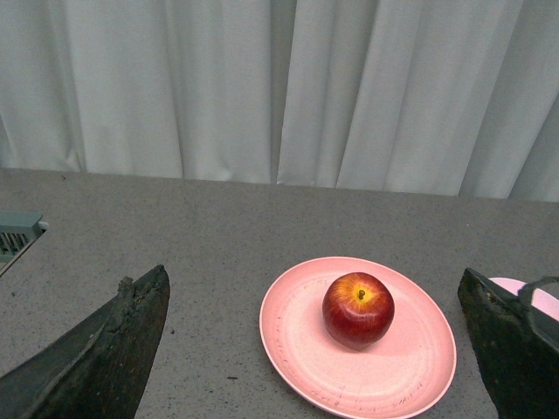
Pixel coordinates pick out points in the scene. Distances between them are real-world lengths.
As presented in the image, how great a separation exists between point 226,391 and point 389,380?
6.89 inches

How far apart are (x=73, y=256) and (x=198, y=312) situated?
232 millimetres

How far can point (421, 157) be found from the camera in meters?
0.704

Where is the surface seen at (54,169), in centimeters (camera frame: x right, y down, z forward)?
(-49.0, -9.8, 75.5)

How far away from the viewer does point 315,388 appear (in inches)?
14.21

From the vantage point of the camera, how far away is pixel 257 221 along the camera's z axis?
0.626 metres

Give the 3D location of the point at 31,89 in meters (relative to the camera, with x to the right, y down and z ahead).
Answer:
(-0.469, -0.237, 0.652)

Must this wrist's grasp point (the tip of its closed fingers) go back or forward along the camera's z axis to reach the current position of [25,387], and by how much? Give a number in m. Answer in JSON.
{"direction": "back", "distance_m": 0.043}

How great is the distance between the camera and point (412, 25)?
1.857 ft

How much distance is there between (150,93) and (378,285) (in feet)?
1.750

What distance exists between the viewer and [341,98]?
0.652 m

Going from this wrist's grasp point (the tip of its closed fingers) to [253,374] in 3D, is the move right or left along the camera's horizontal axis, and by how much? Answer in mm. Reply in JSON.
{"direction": "left", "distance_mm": 38}

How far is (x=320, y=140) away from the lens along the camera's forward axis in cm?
69.8

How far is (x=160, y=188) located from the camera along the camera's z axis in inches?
27.83

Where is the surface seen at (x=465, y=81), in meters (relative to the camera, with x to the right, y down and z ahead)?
(0.333, -0.237, 0.616)

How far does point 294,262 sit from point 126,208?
0.334 m

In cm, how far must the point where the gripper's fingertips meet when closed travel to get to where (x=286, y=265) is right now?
43.3

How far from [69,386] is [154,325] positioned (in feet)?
0.095

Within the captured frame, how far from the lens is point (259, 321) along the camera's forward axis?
15.68 inches

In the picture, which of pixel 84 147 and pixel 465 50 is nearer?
pixel 465 50

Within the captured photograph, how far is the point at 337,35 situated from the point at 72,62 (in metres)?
0.475

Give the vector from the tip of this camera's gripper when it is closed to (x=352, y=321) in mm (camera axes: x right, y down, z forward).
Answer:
(68, 95, 268)

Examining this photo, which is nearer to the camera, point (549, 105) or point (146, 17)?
point (146, 17)

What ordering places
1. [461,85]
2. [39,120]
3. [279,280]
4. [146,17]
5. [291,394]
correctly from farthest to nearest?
[39,120]
[461,85]
[146,17]
[279,280]
[291,394]

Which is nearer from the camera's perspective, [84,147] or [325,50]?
[325,50]

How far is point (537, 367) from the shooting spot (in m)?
0.072

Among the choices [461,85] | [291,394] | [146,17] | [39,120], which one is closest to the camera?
[291,394]
